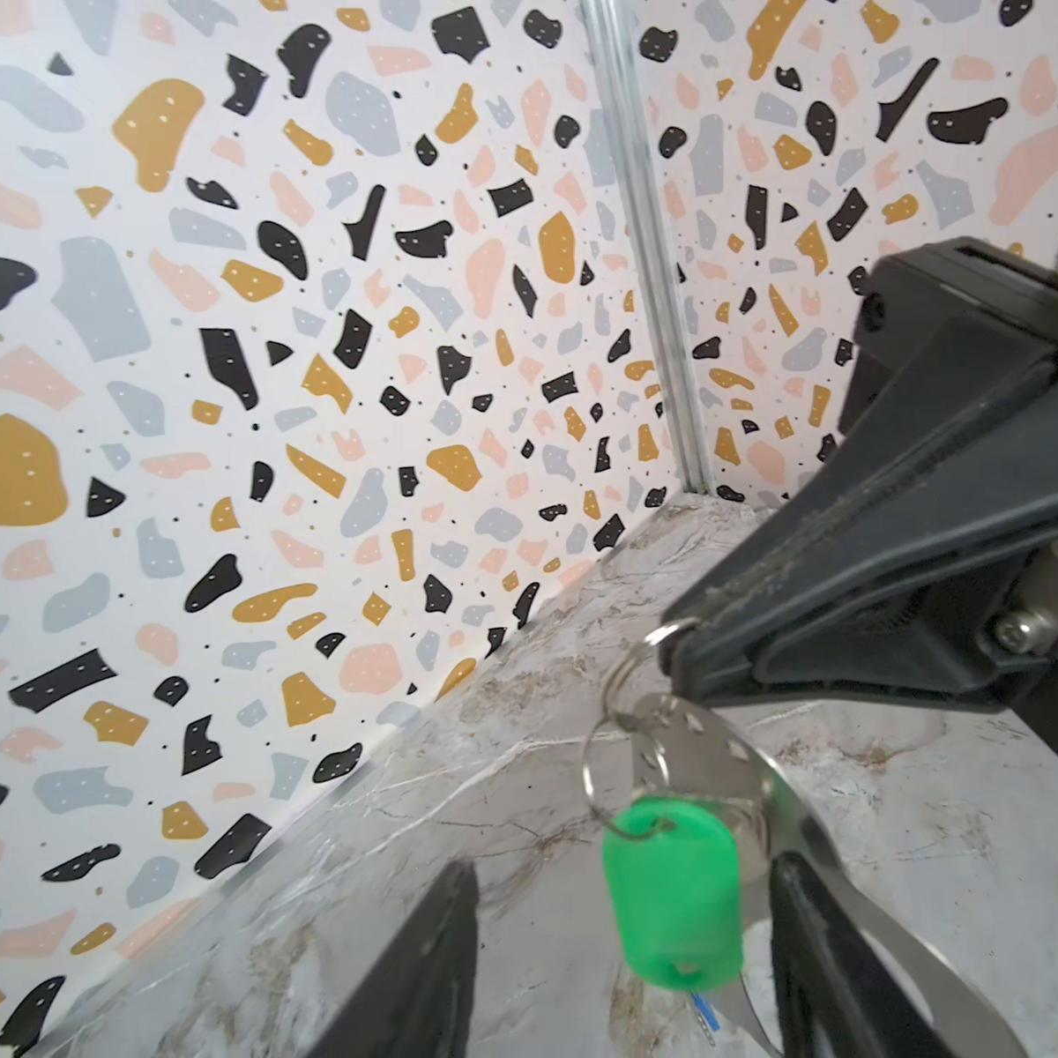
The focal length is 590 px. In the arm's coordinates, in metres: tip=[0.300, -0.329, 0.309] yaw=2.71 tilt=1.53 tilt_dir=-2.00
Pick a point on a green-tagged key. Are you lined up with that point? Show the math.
Green-tagged key: pixel (671, 902)
Going straight down, the gripper lands at: (614, 904)
Gap right in the image: about 0.010 m
Gap up in the image: about 0.000 m
Image right, in the arm's axes = (cos(yaw), sin(yaw)) = (cos(2.71), sin(2.71)) = (-0.908, 0.418)
Image up, in the arm's axes = (-sin(yaw), cos(yaw)) = (-0.418, -0.908)
Move = gap right * image right + gap up * image up = 0.010 * (-0.908, 0.418) + 0.000 * (-0.418, -0.908) = (-0.009, 0.004) m
Target = tip + move = (0.300, -0.329) + (-0.009, 0.004) = (0.291, -0.325) m
Distance to move = sqrt((-0.009)^2 + 0.004^2) = 0.010 m
Lined up (within 0.02 m)? 0.010 < 0.02, so yes
